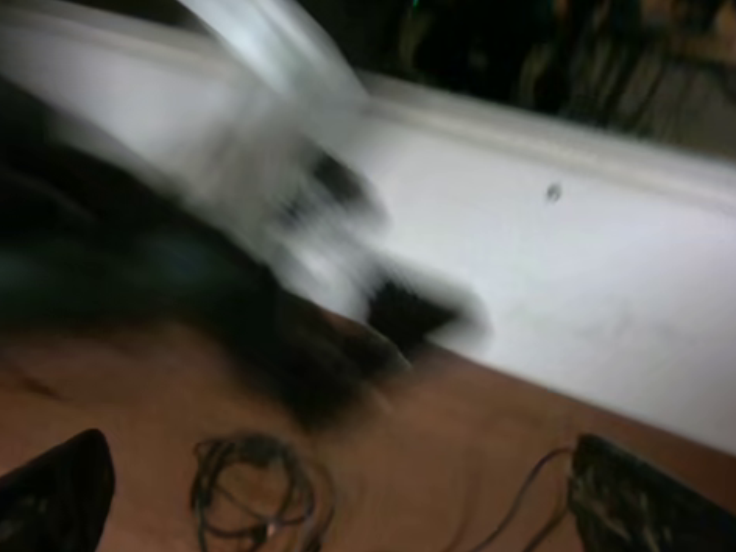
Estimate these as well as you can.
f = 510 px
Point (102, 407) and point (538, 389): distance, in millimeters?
650mm
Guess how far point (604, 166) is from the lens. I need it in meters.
0.565m
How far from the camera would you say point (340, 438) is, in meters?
0.703m
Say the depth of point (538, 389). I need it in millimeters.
810mm
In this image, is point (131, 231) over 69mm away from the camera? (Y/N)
Y
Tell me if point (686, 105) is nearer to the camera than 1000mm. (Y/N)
N
